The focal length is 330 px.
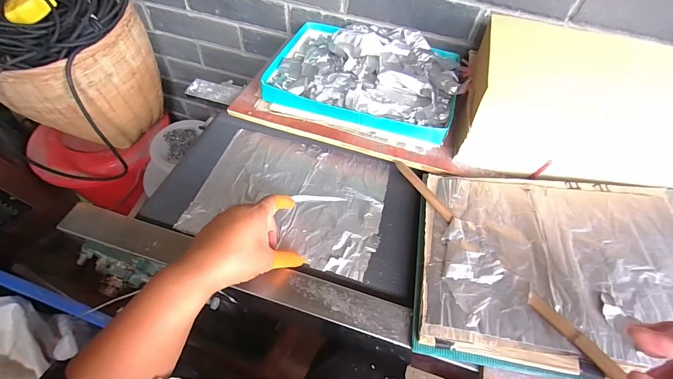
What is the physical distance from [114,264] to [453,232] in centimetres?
41.0

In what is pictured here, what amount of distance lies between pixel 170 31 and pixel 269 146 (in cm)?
50.3

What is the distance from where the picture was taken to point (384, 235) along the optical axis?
0.435m

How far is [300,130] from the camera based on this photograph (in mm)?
509

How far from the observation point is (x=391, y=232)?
44.0 centimetres

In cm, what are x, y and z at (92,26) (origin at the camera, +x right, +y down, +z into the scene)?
(-46.7, -31.1, 62.3)

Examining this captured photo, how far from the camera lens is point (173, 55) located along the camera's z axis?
84.6 cm

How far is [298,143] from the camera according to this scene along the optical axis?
1.711 feet

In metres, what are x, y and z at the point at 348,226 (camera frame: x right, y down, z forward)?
(0.015, 0.050, 0.437)

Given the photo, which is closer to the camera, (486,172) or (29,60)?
(486,172)

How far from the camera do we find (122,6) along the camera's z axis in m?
0.668

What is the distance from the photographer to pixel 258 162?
1.622 ft

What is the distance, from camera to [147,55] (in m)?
0.729

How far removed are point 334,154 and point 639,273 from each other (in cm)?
38.5

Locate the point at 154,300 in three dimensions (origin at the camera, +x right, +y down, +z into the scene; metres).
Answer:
(-0.159, 0.096, 0.284)

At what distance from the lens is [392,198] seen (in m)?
0.470

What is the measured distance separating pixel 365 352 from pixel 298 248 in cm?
16.7

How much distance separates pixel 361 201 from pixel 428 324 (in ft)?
0.615

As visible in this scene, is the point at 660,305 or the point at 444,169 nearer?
the point at 660,305

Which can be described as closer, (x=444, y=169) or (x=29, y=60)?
(x=444, y=169)

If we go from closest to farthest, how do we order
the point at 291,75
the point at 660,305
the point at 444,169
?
1. the point at 660,305
2. the point at 444,169
3. the point at 291,75

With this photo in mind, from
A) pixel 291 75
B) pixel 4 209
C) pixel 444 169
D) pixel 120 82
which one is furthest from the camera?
pixel 4 209

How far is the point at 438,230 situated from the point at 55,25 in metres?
0.772
